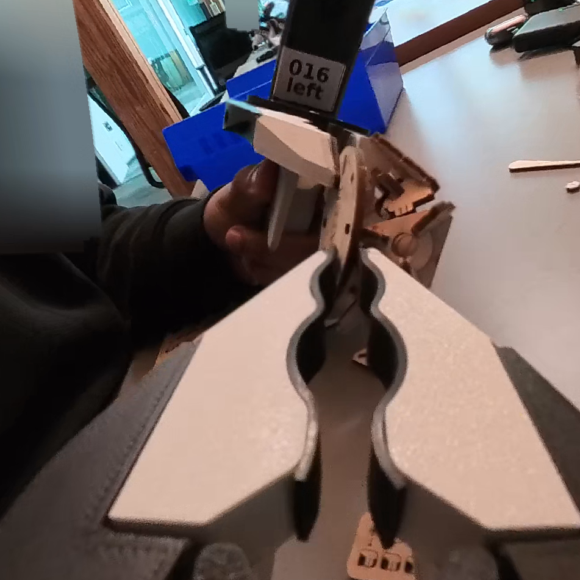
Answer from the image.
Check which of the spot at pixel <404, 277> and the spot at pixel <124, 398> is farther from the camera.

the spot at pixel <404, 277>

From where this photo was taken, how far away is the spot at pixel <243, 134>?

25.5 cm

what is distance between the spot at pixel <243, 134> and the spot at pixel <565, 340>

18.6 cm

How much more distant from the viewpoint is the spot at pixel <411, 557> than the spot at pixel <502, 477>?

10.2 cm

How much distance separates the camera from the spot at pixel <441, 560>?

6.9 cm

Estimate depth: the spot at pixel <565, 340>.

21.0 cm

